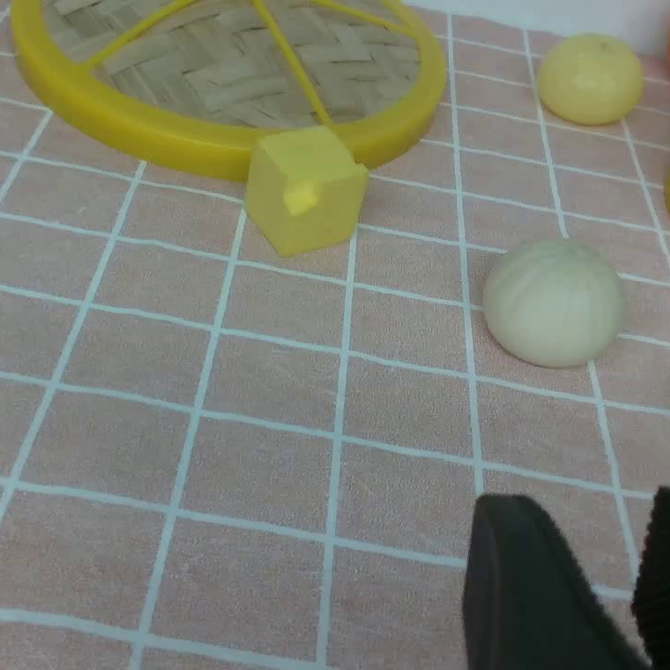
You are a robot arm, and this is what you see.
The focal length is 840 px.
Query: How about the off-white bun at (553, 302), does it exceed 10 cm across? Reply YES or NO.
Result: NO
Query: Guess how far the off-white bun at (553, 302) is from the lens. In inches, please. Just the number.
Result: 12.6
